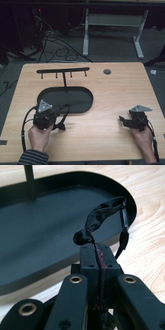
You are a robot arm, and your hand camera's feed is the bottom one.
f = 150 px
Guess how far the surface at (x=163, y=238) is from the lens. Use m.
0.255 meters
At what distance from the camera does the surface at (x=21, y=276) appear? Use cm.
18.4 centimeters
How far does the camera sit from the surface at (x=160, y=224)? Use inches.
10.7 inches
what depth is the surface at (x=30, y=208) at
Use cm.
24.6 centimeters
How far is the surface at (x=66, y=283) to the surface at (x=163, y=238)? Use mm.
237 millimeters
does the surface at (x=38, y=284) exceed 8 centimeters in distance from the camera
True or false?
true
